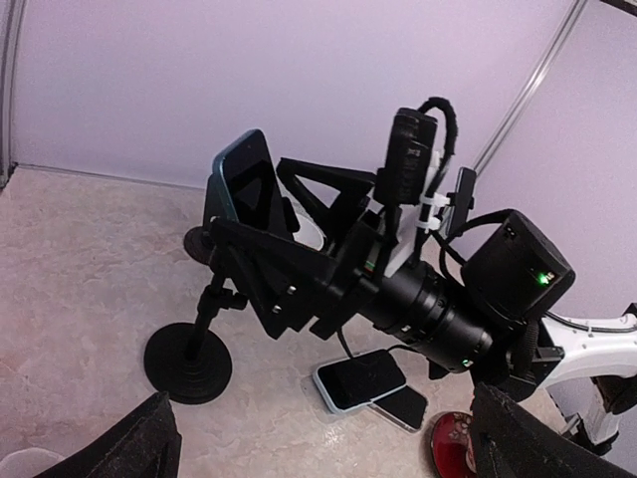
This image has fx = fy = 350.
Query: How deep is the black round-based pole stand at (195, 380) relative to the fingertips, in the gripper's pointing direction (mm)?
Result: 200 millimeters
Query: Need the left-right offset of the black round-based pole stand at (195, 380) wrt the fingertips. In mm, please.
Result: left 145 millimeters
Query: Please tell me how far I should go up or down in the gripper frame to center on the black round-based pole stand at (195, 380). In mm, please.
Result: down 225 millimeters
